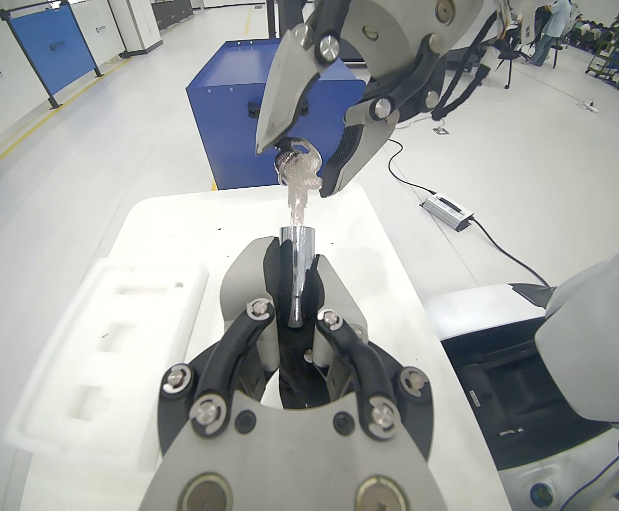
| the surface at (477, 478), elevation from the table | 0.0 in. |
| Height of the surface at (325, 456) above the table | 11.7 in. |
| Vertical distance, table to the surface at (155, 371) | 1.5 in. |
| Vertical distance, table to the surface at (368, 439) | 11.6 in. |
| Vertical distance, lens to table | 14.4 in. |
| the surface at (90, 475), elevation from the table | 0.0 in. |
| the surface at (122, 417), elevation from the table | 1.5 in. |
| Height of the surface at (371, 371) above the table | 11.4 in. |
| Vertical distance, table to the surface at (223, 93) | 7.9 in. |
